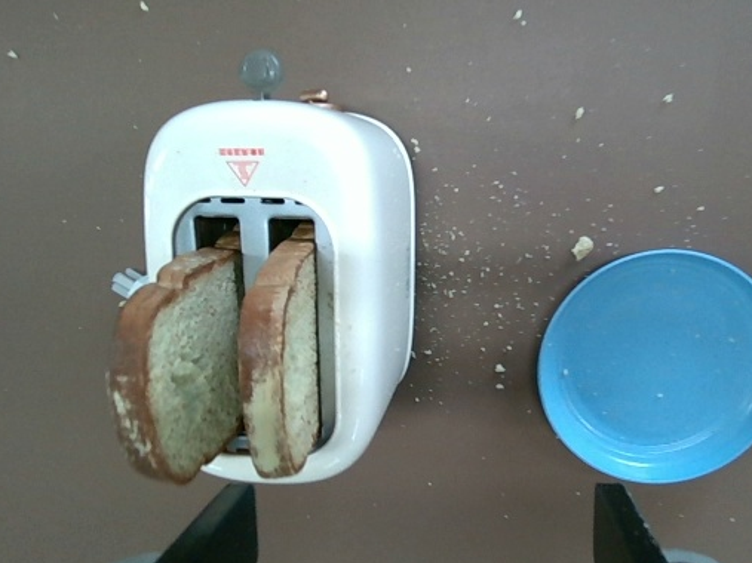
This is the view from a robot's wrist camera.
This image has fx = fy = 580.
**Question:** what sideways move puts the gripper in line with the blue plate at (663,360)?
(a) 6.9 in right
(b) 6.9 in left
**Answer:** a

**Question:** I'd like to know the vertical offset, gripper frame, from my fingers' line to the slice at (172,372). Give it in inches.
**Answer:** 0.4 in up

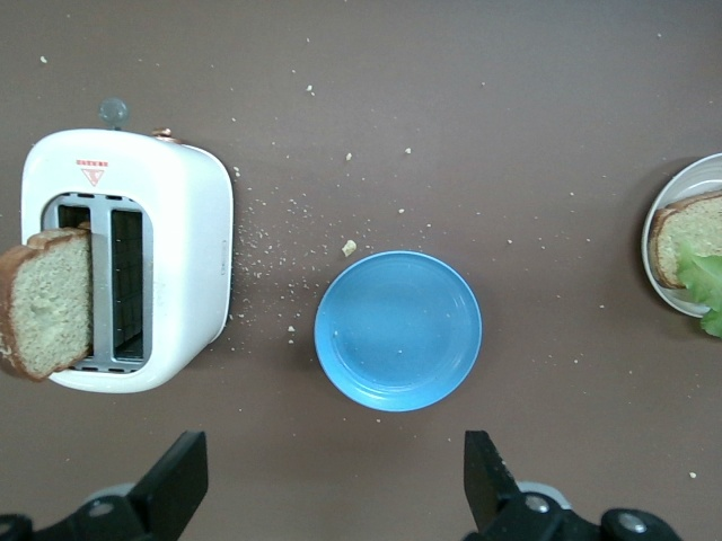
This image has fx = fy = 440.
**Question:** what sideways move puts the gripper in line with the blue plate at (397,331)?
(a) 2.0 in right
(b) 2.0 in left
**Answer:** a

**Question:** I'd like to know the vertical offset, gripper frame, from my fingers' line to the toasted slice at (46,282).
(a) 1.7 in down
(b) 1.7 in up
**Answer:** b

